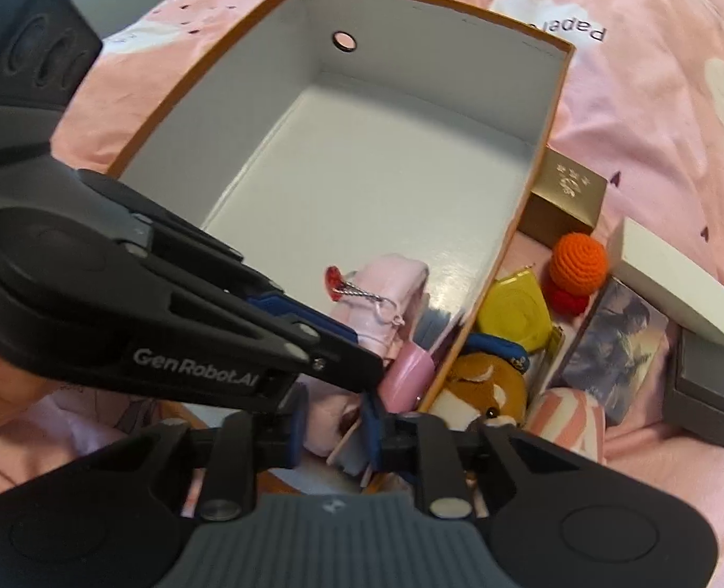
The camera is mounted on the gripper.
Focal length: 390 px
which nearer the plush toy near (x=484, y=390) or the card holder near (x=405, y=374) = card holder
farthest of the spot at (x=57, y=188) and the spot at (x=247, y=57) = spot at (x=247, y=57)
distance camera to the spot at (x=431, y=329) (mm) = 189
